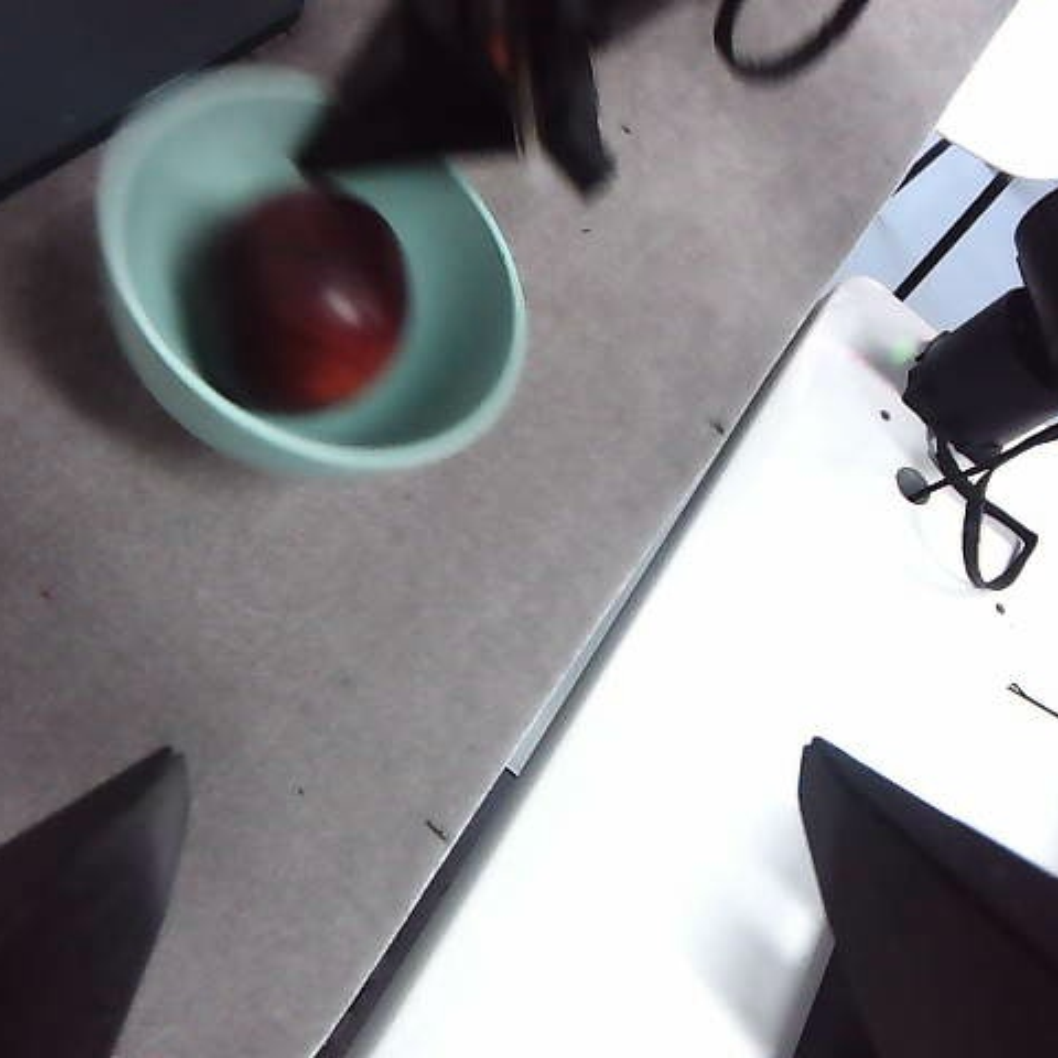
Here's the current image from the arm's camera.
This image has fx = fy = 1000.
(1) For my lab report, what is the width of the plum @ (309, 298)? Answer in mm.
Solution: About 58 millimetres across.
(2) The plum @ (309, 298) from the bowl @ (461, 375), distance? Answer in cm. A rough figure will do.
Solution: Approximately 6 centimetres.
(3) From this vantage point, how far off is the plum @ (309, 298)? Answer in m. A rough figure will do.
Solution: About 0.30 metres from the camera.
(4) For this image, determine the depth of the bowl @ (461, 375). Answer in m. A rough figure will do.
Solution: Somewhere near 0.34 metres.
